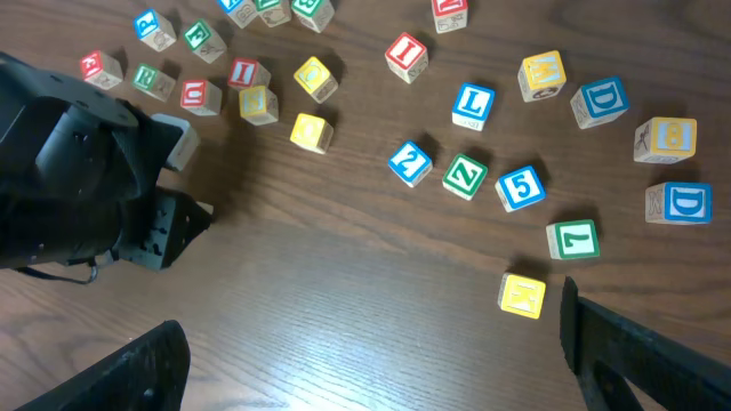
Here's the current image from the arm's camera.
Relative to the end effector, the blue-lettered cube @ (409, 163) falls on the right.
In the gripper's forward direction, the gap from the tips to the blue-lettered cube @ (409, 163) measures 25 cm.
Straight-line range from the fingertips to the yellow cube @ (521, 289): 25 cm.
